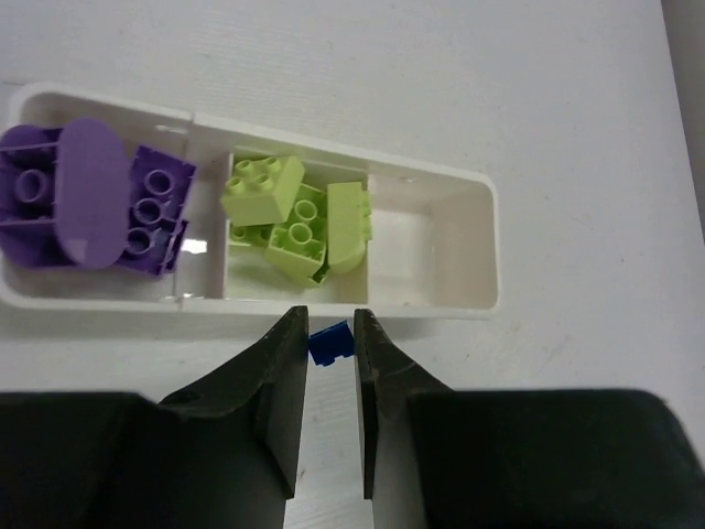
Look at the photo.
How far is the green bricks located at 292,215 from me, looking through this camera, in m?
~0.245 meters

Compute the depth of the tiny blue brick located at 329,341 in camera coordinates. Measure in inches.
~5.4 inches

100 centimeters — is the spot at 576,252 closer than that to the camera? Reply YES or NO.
YES

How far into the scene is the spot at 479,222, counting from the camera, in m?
~0.300 meters

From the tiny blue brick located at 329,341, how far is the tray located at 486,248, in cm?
~18.7 centimeters

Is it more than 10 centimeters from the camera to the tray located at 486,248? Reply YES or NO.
YES

